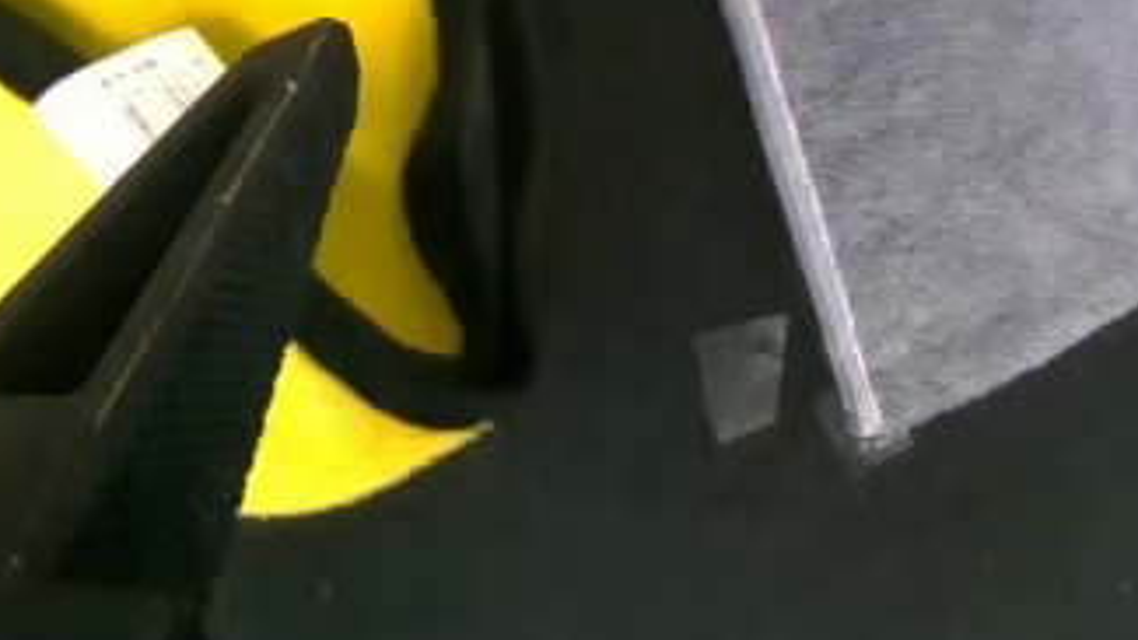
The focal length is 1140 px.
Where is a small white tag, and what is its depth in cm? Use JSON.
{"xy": [117, 99], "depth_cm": 15.0}
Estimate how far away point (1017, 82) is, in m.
0.244
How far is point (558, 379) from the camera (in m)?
0.234
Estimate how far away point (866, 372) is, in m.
0.258
